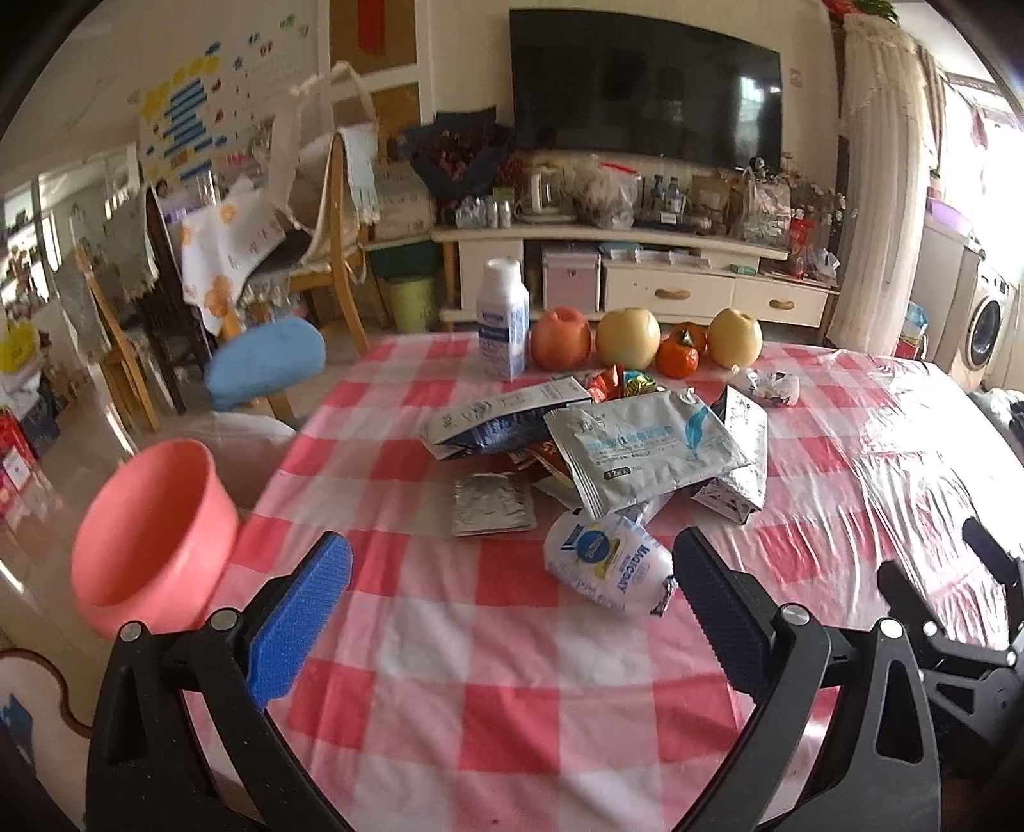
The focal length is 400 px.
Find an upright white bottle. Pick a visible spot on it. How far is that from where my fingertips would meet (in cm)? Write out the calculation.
Where the fingertips would meet: pixel (513, 526), depth ≈ 13.1 cm
Upright white bottle: pixel (505, 327), depth ≈ 41.5 cm
Ahead = object depth - fingertip depth = 41.5 - 13.1 = 28.4 cm
Right of the fingertips ≈ -1.0 cm
Down from the fingertips ≈ -13.8 cm
Straight-line distance = √(ahead² + right² + down²) = √(28.4² + (-1.0)² + (-13.8)²) = 31.6 cm
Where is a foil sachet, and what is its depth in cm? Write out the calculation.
Pixel: (491, 504)
Opposite edges: (453, 506), (532, 499)
Apparent span = √((532 - 453)² + (506 - 499)²) = 79 px
Actual span ≈ 6.0 cm
Depth = focal length × actual span / apparent span = 400 × 6.0 / 79 = 30.4 cm
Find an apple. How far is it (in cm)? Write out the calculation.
Pixel: (559, 338)
Opposite edges: (529, 339), (591, 339)
Apparent span = 591 - 529 = 62 px
Actual span ≈ 7.3 cm
Depth = focal length × actual span / apparent span = 400 × 7.3 / 62 = 47.1 cm
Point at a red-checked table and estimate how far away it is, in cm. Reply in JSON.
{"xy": [499, 645], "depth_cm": 21.4}
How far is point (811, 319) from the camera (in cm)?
138.7
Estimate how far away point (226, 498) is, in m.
0.286
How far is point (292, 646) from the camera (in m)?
0.068
